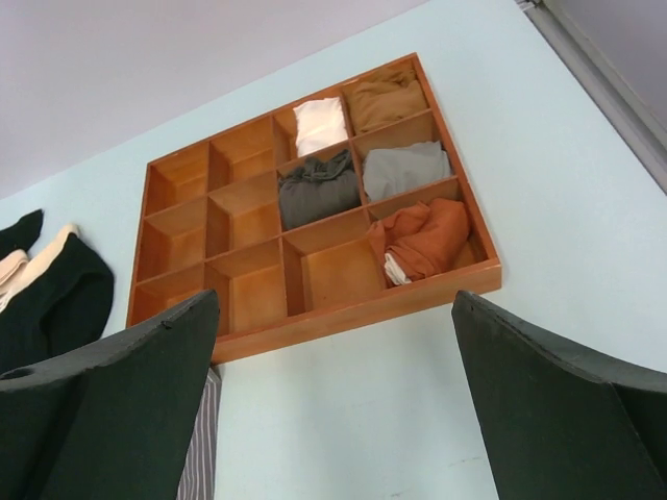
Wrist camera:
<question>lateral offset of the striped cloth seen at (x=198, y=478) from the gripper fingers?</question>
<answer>left 4.7 inches</answer>
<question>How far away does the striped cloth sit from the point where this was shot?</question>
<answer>13.7 inches</answer>
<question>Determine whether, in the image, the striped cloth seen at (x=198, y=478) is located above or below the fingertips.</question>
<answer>below</answer>
